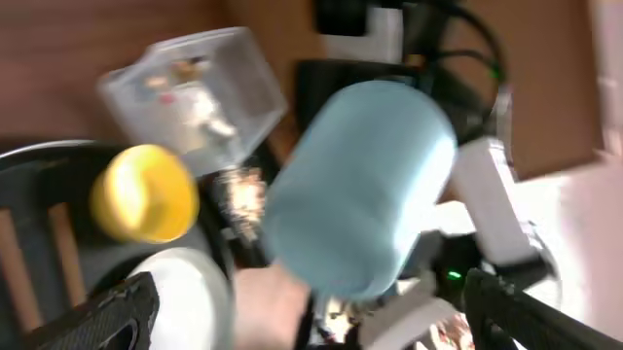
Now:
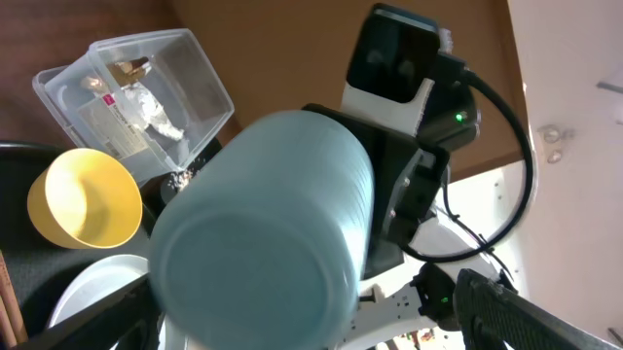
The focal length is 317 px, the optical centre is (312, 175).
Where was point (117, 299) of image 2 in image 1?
on the gripper
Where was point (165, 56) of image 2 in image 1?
[221, 54]
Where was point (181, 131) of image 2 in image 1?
[232, 128]
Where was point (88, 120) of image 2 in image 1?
[148, 117]
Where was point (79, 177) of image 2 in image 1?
[141, 172]
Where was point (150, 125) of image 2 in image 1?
[204, 123]
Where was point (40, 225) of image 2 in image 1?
[102, 217]
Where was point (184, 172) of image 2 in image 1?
[237, 169]
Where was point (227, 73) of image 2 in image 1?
[277, 69]
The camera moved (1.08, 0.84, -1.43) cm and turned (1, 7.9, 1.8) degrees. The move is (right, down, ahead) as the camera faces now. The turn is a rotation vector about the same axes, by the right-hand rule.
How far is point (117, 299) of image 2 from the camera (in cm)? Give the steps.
In image 1: it moves with the camera, so can't triangulate
Depth by eye ≈ 7.4 cm
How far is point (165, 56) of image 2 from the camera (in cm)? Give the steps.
In image 1: (221, 54)
Lens distortion: small
Corrected for the turn = (221, 54) rotated by (-1, -7.9, -1.8) degrees = (168, 58)
Parallax in x = 168 - 165 = 3 px, too small to triangulate
Depth by eye ≈ 65.6 cm
